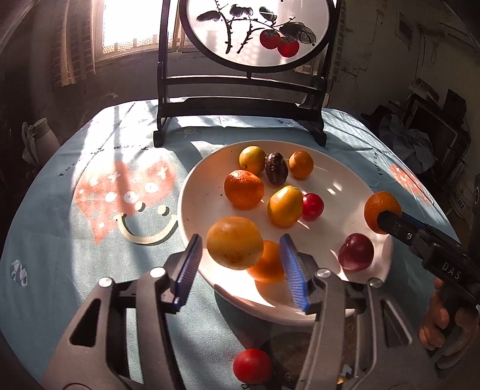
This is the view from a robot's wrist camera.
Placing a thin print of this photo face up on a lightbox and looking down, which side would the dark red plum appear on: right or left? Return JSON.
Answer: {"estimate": "right"}
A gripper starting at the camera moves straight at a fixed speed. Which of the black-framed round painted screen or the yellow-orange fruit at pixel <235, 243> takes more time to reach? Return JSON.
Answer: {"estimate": "the black-framed round painted screen"}
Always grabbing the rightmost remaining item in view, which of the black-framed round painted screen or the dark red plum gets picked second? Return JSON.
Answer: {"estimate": "the black-framed round painted screen"}
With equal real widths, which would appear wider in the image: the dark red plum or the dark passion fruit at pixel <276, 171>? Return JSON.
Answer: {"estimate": "the dark red plum"}
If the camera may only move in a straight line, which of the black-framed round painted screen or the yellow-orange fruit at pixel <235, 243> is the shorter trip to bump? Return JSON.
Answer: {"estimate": "the yellow-orange fruit"}
